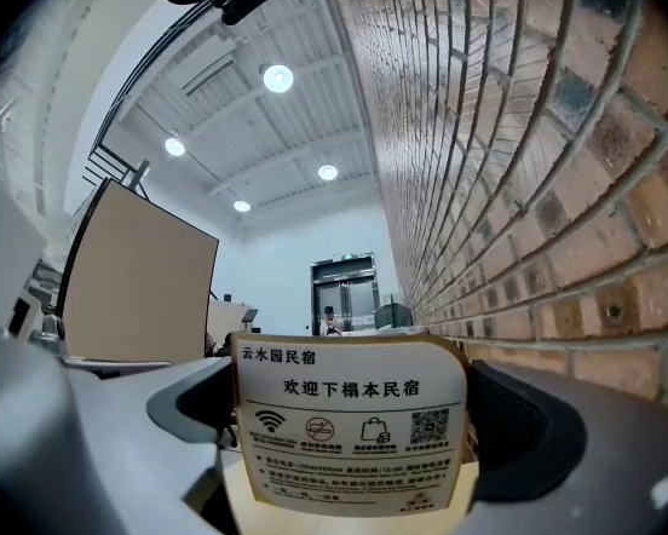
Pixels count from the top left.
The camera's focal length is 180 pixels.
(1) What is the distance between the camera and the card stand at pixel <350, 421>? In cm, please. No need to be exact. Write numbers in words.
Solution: six centimetres
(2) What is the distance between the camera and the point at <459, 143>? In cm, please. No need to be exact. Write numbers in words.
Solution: thirty centimetres
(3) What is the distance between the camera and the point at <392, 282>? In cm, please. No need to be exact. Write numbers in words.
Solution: four hundred forty-three centimetres
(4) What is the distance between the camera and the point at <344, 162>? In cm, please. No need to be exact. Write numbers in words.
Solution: five hundred seventeen centimetres
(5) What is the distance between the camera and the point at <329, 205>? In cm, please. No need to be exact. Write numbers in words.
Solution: five hundred seventy-three centimetres
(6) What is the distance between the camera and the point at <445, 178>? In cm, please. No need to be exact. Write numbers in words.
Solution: forty-three centimetres
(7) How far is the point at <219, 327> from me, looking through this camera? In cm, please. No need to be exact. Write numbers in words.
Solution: three hundred fifteen centimetres
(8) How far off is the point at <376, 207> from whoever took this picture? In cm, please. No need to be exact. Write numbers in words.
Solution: five hundred eighteen centimetres
